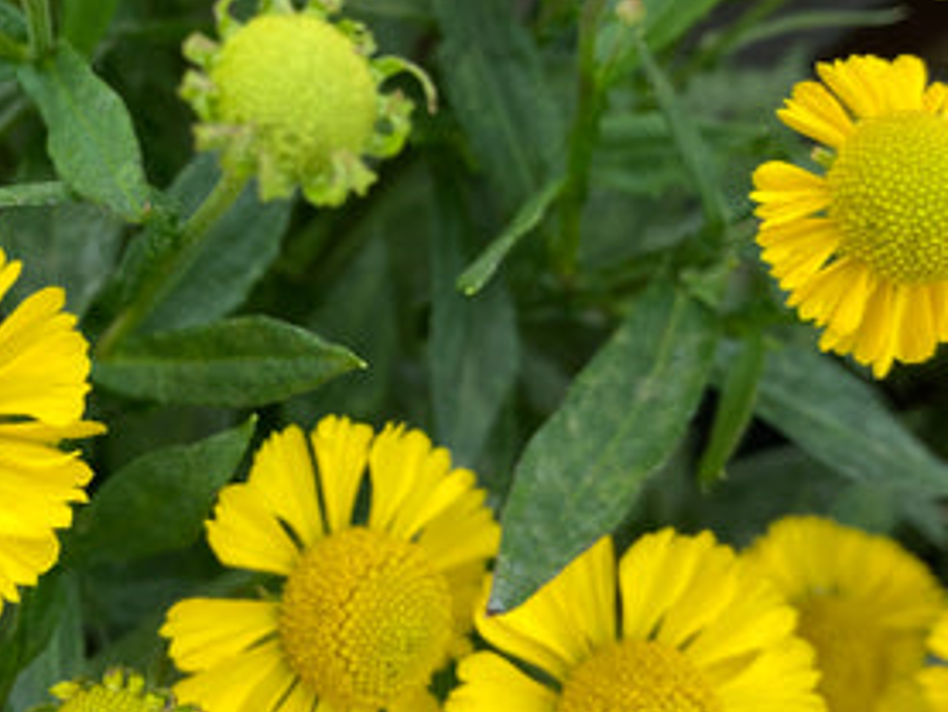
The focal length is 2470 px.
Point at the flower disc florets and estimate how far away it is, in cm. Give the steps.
Pixel: (296, 97)
Endpoints: (186, 42), (395, 152)
Apparent size = sqrt((395 - 186)^2 + (152 - 42)^2) = 236 px
Real size ≈ 2.1 cm
Distance from the camera = focal length * real size / apparent size = 2470 * 2.1 / 236 = 22.0 cm
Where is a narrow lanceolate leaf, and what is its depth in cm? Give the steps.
Pixel: (604, 439)
Endpoints: (494, 607), (696, 302)
Apparent size = sqrt((696 - 494)^2 + (607 - 302)^2) = 366 px
Real size ≈ 4.0 cm
Distance from the camera = focal length * real size / apparent size = 2470 * 4.0 / 366 = 27.0 cm
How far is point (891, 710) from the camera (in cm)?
29.7
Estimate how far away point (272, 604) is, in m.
0.268
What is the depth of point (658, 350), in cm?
27.5
